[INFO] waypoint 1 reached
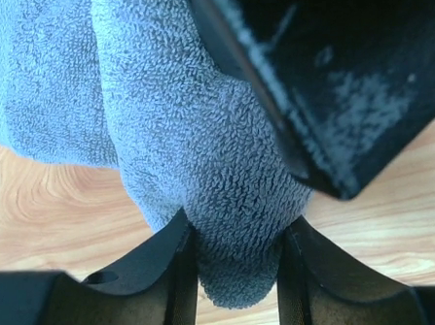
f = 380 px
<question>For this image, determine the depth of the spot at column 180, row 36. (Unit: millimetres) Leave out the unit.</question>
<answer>96</answer>
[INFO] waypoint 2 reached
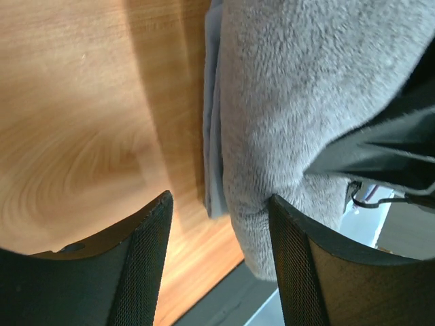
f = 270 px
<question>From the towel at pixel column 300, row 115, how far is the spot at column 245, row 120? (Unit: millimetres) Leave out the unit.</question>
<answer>25</answer>
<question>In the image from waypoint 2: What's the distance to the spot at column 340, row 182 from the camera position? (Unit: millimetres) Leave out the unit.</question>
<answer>159</answer>
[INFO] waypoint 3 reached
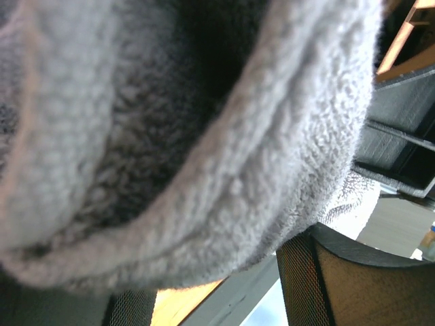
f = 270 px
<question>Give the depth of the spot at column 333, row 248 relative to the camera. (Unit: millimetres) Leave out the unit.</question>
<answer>75</answer>
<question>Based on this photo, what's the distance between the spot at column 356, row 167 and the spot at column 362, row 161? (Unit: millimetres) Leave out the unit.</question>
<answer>6</answer>
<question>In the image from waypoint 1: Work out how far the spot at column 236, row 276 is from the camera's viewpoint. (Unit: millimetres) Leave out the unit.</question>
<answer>120</answer>
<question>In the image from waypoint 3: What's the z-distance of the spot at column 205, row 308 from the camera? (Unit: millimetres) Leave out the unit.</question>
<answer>242</answer>
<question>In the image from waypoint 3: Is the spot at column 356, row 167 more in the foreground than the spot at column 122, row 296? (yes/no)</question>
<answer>No</answer>
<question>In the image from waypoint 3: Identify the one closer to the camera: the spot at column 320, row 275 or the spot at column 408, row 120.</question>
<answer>spot at column 320, row 275</answer>
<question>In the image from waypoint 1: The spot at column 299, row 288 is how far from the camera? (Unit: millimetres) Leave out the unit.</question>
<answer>77</answer>
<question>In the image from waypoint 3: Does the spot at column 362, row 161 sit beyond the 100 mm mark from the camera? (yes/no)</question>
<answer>Yes</answer>
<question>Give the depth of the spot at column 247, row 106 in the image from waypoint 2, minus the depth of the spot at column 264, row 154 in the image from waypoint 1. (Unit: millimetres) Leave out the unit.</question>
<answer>23</answer>
